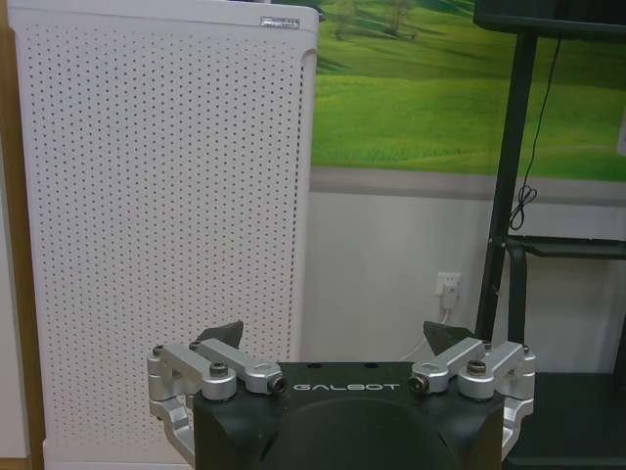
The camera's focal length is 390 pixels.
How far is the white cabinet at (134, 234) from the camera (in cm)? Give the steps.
Real size ~ 54.3 cm
Edge pixels: (31, 234), (305, 234)
Size in the image = 305 - 31 = 274 px
Distance from the camera = focal length * real size / size in the image = 390 * 54.3 / 274 = 77.3 cm
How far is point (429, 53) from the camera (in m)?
1.208
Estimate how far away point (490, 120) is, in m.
1.252
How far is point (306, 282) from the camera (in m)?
1.330
